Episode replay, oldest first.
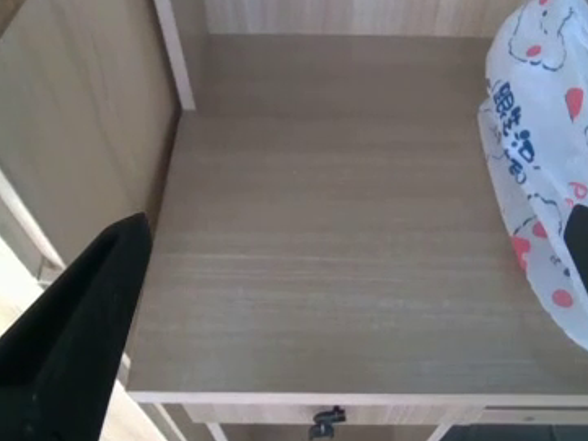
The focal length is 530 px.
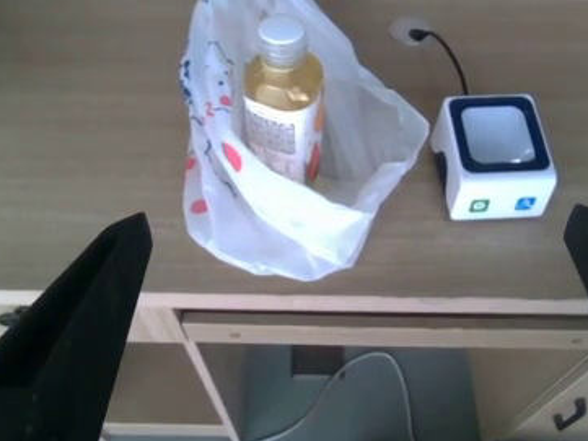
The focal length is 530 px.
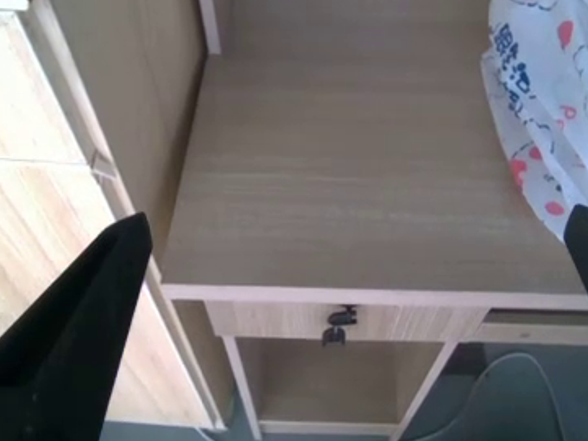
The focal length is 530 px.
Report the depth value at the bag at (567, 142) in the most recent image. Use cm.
Somewhere near 44.2 centimeters.
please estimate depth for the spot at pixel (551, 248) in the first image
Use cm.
It's about 41.2 centimeters away.
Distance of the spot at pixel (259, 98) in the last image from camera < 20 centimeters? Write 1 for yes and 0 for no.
0
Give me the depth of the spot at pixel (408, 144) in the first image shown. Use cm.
Estimated at 53.5 centimeters.
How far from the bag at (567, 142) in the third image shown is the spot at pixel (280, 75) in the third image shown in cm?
Estimated: 29.5 centimeters.
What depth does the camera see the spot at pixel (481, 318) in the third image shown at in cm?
Looks like 50.2 centimeters.
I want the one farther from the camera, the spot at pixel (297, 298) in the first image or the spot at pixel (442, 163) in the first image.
Probably the spot at pixel (442, 163) in the first image.
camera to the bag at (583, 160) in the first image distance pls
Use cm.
38.6 centimeters from the camera.
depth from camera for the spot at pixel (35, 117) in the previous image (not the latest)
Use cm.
Somewhere near 55.9 centimeters.
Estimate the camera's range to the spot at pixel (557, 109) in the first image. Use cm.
Roughly 41.4 centimeters from the viewpoint.
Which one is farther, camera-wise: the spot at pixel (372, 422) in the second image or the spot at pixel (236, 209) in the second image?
Looks like the spot at pixel (372, 422) in the second image.
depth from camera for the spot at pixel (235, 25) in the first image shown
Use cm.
I'd estimate 62.7 centimeters.
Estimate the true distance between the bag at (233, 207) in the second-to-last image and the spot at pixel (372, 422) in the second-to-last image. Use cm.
About 70.2 centimeters, straight-line.
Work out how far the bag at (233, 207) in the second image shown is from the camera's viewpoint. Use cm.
Around 43.0 centimeters.
